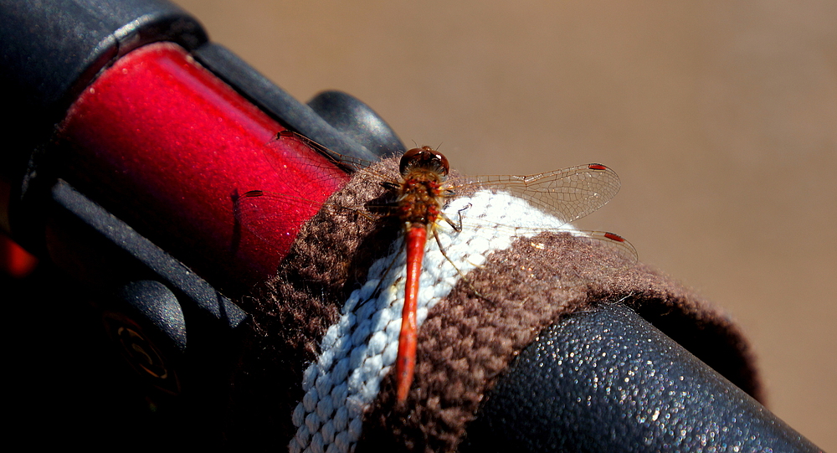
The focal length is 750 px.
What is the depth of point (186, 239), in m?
0.102
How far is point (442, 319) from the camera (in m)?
0.090
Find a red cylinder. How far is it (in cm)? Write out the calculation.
Location: (190, 163)
Endpoints: (84, 90), (293, 236)
Span in pixels = sqrt((293 - 84)^2 + (236 - 90)^2) = 255 px
Physical span: about 3.5 cm
Depth = focal length * physical span / span in pixels = 750 * 3.5 / 255 = 10.3 cm
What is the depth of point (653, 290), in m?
0.098
